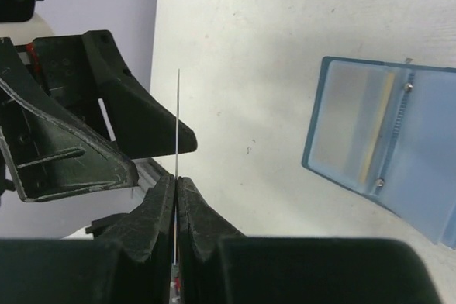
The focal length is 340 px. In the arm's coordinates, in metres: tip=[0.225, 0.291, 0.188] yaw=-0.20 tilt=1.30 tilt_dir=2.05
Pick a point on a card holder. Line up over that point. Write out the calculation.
Card holder: at (409, 122)
Spot straight below the gripper: (409, 167)
Gap right in the picture ≈ -0.002 m
Gap up in the picture ≈ 0.029 m
Picture right, in the arm's axes = (cos(yaw), sin(yaw)) = (cos(-0.20), sin(-0.20)) = (0.980, -0.199)
Picture up, in the arm's axes = (-sin(yaw), cos(yaw)) = (0.199, 0.980)
Move = gap right × picture right + gap up × picture up = -0.002 × (0.980, -0.199) + 0.029 × (0.199, 0.980) = (0.004, 0.029) m
Target = tip + move = (0.225, 0.291) + (0.004, 0.029) = (0.229, 0.320) m
Distance to move = √(0.004² + 0.029²) = 0.029 m
Lined up before the move (within 0.02 m)? 0.029 ≥ 0.02, so no
